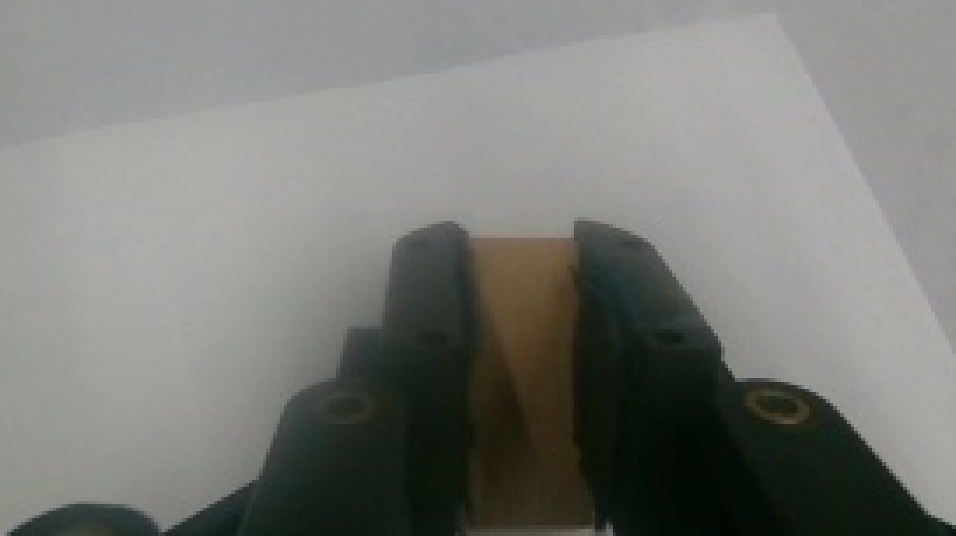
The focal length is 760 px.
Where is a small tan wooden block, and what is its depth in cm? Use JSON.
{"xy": [523, 383], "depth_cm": 9.4}
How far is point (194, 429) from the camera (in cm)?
10.6
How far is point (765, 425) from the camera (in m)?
0.070
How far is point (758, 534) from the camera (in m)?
0.062
